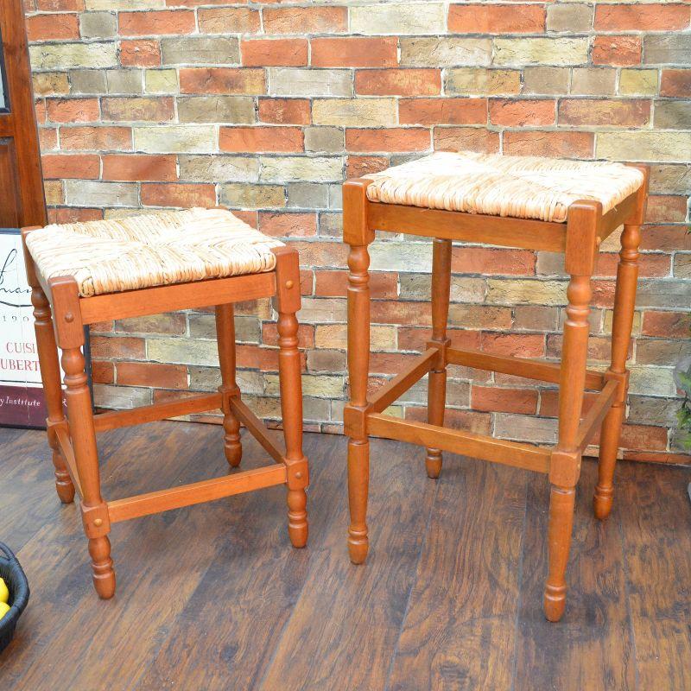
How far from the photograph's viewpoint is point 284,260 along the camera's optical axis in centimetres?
171

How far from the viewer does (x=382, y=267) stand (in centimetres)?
224

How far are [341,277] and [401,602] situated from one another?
33.4 inches

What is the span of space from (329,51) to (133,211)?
25.6 inches

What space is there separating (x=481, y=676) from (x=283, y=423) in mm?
613

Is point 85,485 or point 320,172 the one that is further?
point 320,172

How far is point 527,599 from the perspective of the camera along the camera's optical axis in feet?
5.73

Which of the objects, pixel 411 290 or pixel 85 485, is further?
pixel 411 290

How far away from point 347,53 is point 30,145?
0.91m

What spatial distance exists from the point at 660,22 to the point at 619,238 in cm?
46

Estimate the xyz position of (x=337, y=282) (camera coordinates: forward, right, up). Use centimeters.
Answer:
(227, -2, 16)

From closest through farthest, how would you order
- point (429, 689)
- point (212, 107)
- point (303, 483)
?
point (429, 689) → point (303, 483) → point (212, 107)

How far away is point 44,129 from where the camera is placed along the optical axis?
231 centimetres

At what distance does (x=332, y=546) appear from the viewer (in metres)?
1.93

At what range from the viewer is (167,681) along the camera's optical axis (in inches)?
61.2

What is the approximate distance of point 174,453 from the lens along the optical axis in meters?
2.34

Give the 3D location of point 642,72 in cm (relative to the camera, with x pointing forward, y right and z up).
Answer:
(197, 64, 59)

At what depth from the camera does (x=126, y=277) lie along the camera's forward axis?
1.60 meters

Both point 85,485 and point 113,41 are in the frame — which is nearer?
point 85,485

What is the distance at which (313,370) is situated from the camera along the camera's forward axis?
2.37 m

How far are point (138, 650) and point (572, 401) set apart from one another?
0.89 meters

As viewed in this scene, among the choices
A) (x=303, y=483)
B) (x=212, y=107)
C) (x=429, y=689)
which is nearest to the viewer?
(x=429, y=689)

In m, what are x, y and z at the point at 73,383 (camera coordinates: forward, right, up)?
(1.63, -0.49, -0.07)
